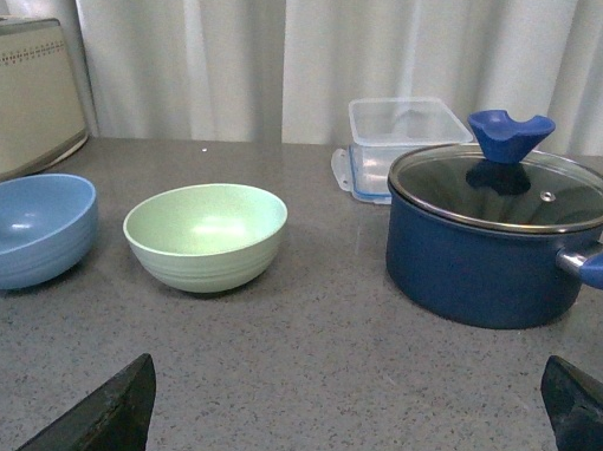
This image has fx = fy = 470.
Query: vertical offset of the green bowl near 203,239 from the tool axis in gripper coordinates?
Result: down: 133 millimetres
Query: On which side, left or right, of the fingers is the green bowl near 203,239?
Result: left
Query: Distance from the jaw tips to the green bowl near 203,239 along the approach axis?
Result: 318 millimetres
